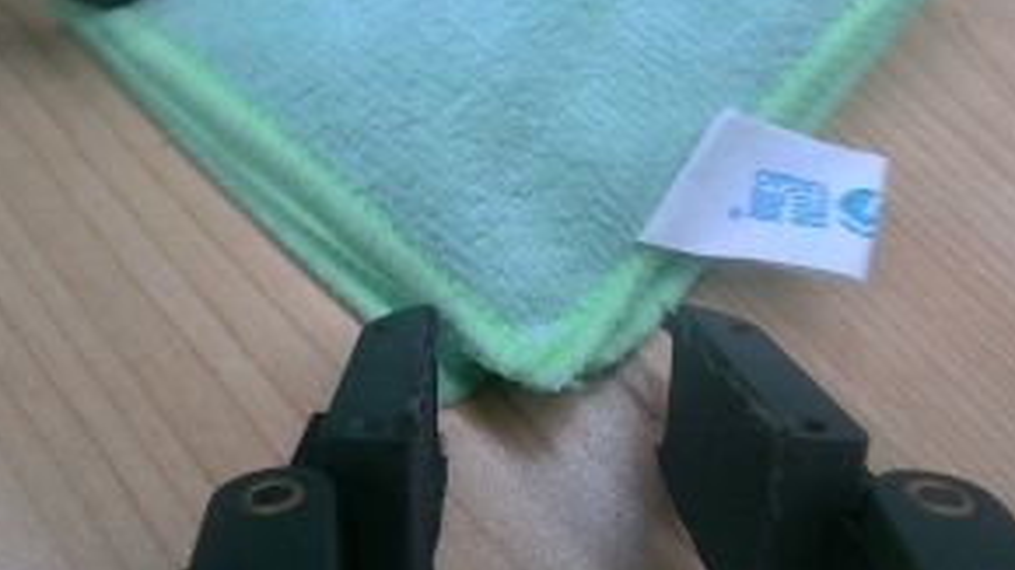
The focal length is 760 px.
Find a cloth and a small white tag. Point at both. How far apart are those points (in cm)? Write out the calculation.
Cloth: at (442, 78), depth: about 12.3 cm
Small white tag: at (771, 201), depth: about 9.5 cm
Offset across the image: about 4.9 cm
Depth offset = 12.3 - 9.5 = 2.8 cm
Total distance = sqrt(offset across the image^2 + depth offset^2) = sqrt(4.9^2 + 2.8^2) = 5.6 cm
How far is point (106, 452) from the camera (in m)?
0.111
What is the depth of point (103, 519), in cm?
10.7
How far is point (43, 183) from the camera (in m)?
0.131
